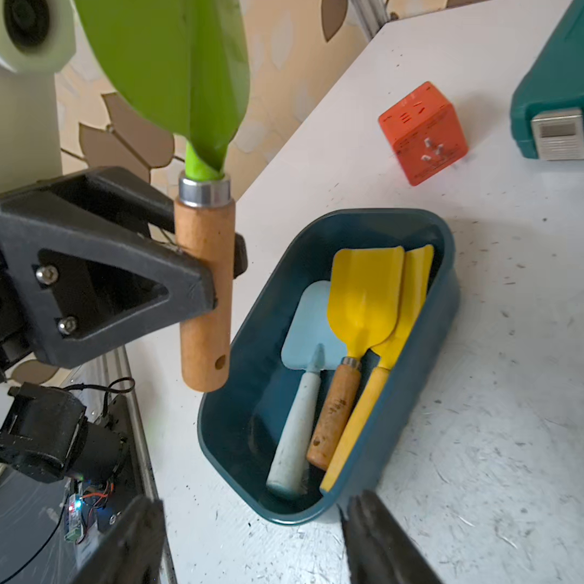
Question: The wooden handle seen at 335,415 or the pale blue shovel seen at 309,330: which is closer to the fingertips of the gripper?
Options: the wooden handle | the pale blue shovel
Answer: the wooden handle

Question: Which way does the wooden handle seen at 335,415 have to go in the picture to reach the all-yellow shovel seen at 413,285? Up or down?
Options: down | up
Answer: up

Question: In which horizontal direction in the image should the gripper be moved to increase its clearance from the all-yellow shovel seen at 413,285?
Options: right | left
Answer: left

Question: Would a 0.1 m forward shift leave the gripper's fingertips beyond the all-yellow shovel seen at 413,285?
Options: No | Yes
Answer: No

